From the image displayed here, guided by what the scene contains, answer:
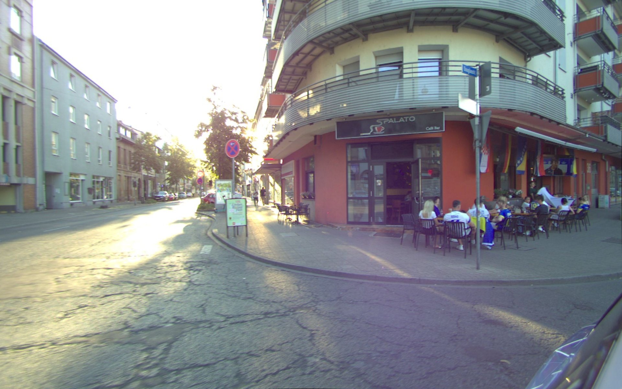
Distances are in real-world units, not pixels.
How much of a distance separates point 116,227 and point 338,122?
33.5 ft

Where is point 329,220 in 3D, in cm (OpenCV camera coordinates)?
(94, 114, 1293)

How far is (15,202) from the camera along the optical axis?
2440cm

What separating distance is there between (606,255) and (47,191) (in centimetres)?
3741

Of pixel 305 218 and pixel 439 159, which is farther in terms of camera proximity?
pixel 305 218

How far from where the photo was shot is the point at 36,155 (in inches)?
1008

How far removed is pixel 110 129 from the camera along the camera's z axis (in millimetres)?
41566

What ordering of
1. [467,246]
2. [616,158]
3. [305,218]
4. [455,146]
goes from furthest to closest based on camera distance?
[616,158] > [305,218] > [455,146] > [467,246]

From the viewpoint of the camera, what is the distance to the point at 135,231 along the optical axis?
1241 centimetres

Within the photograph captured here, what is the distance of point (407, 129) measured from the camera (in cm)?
1019

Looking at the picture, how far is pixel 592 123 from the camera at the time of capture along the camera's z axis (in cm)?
1735

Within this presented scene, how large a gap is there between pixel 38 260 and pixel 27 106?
2475cm

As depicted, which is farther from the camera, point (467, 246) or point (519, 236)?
point (519, 236)

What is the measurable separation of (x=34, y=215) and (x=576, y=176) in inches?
1344

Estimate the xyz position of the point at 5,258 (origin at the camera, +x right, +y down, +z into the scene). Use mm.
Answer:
(-6840, 1472, 7293)

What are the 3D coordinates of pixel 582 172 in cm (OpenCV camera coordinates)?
(1606, -101, 1871)

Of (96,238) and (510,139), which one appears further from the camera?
(510,139)

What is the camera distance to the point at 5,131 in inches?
890

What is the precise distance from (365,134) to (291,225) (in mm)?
4756

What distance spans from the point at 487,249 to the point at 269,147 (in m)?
14.7

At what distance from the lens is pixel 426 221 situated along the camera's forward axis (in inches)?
309

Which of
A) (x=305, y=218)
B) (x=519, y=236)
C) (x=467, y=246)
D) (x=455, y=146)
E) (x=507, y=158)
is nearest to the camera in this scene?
(x=467, y=246)

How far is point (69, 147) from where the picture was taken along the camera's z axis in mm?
30863
